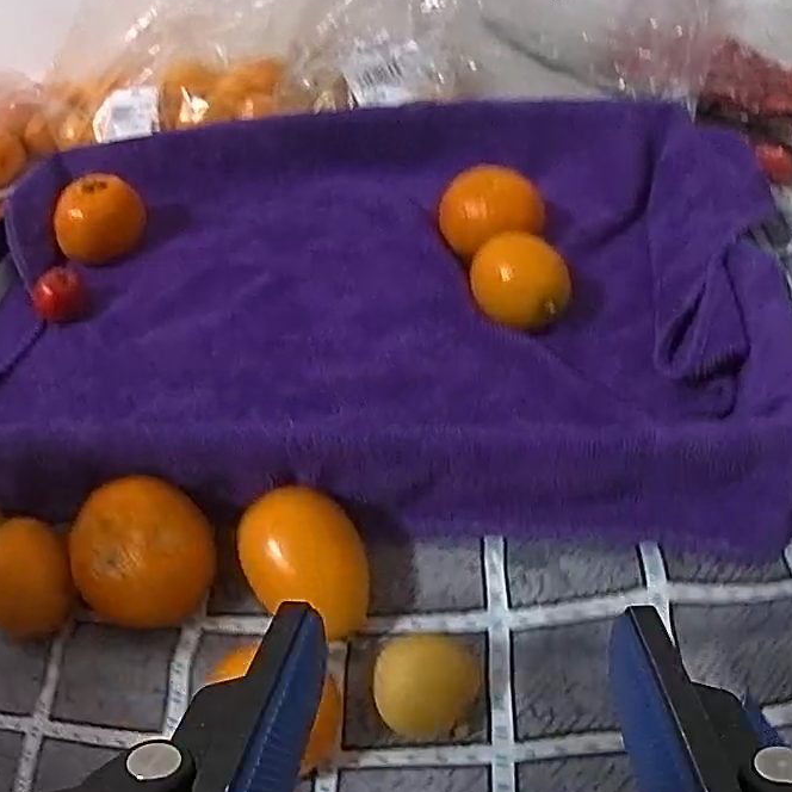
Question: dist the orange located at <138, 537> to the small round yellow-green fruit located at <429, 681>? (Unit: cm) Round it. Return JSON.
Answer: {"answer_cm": 8}

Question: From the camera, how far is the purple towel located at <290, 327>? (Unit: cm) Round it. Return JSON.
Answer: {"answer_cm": 26}

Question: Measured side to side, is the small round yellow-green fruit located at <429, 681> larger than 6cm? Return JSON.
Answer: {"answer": false}

